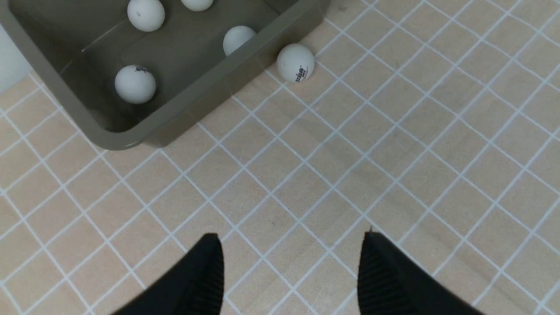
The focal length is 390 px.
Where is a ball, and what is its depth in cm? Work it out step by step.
Location: (296, 58)
Opposite edges: (295, 43), (295, 82)
Apparent size = 82 - 43 = 39 px
True size ≈ 3.9 cm
Distance from the camera = focal length × true size / apparent size = 390 × 3.9 / 39 = 39.0 cm
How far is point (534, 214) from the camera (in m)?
0.371
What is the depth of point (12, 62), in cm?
44.1
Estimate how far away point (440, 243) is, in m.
0.366
